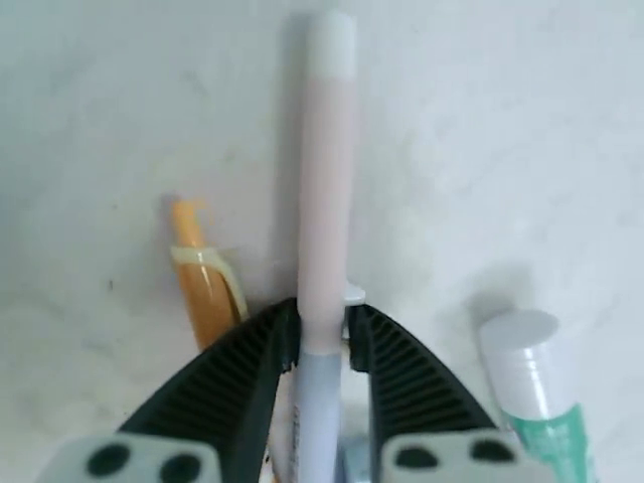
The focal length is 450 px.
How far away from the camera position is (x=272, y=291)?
11.8 centimetres

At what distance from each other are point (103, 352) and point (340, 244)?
6.7cm

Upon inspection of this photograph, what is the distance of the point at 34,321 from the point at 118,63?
0.217ft

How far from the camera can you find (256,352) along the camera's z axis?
0.335 ft

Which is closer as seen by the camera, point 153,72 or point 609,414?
point 153,72

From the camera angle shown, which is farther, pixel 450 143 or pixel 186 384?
pixel 450 143

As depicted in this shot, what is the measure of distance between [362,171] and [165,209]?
50 millimetres

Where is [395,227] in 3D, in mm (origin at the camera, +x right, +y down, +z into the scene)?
(17, -4, 117)

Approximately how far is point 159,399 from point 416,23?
100 millimetres

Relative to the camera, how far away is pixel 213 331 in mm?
115

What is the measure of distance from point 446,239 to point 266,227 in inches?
1.85

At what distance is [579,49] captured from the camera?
113 millimetres

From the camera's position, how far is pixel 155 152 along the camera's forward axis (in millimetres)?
109

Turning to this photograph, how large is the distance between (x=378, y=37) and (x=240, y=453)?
9.5 cm

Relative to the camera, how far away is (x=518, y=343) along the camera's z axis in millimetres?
112

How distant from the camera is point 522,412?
115mm

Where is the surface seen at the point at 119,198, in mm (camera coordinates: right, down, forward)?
(-51, -10, 110)

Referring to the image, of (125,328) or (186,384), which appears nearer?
(186,384)

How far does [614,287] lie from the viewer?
126 mm

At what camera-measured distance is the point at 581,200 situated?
4.74 inches

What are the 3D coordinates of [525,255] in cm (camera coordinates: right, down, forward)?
(5.2, 0.4, 12.2)
